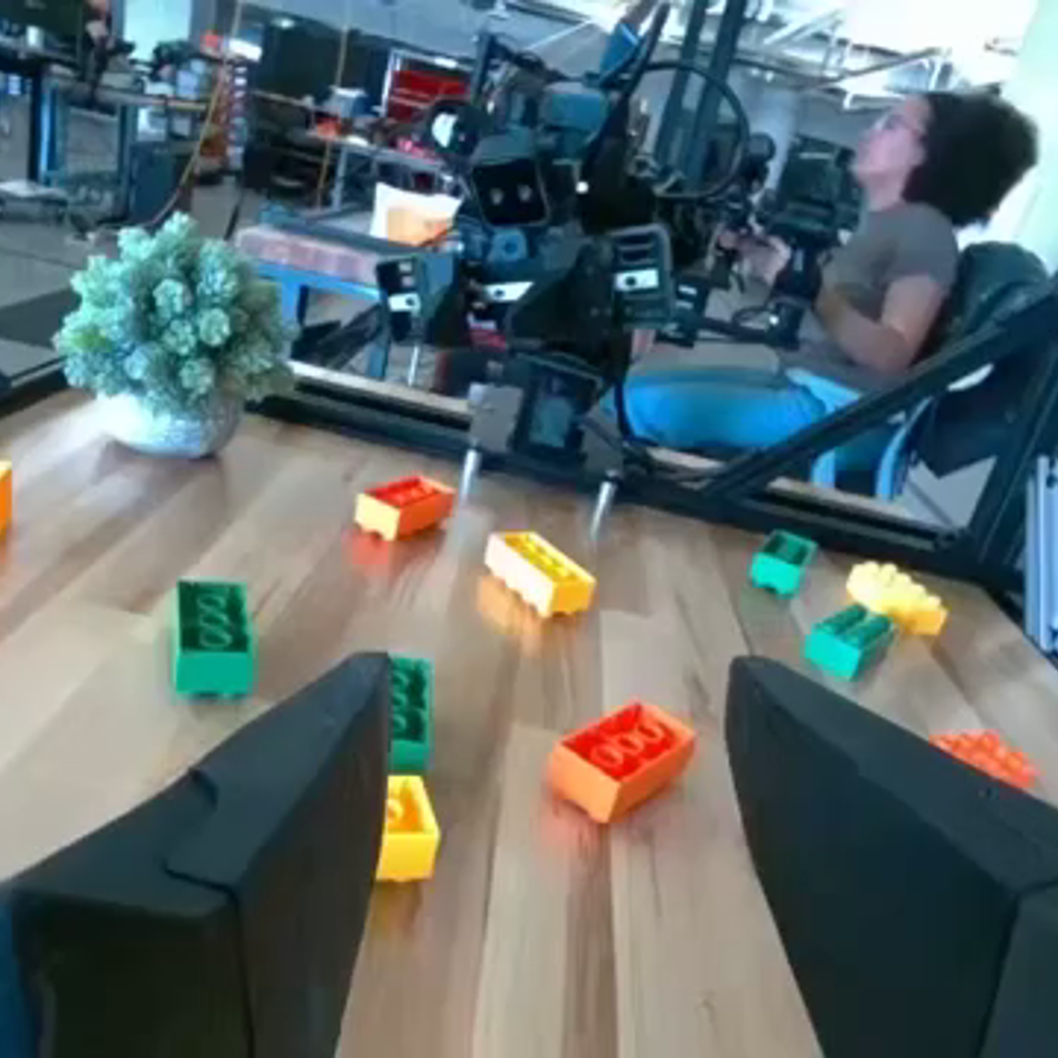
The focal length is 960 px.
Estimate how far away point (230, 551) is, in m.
0.54
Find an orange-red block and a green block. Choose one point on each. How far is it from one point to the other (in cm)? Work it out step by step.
Orange-red block: pixel (615, 762), depth: about 38.8 cm
Green block: pixel (210, 601), depth: about 43.4 cm
Offset in the image plane: about 19.0 cm
Depth offset = 43.4 - 38.8 = 4.6 cm
Straight-line distance = sqrt(offset in the image plane^2 + depth offset^2) = sqrt(19.0^2 + 4.6^2) = 19.5 cm
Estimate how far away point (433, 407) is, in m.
0.84
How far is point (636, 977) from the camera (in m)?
0.32
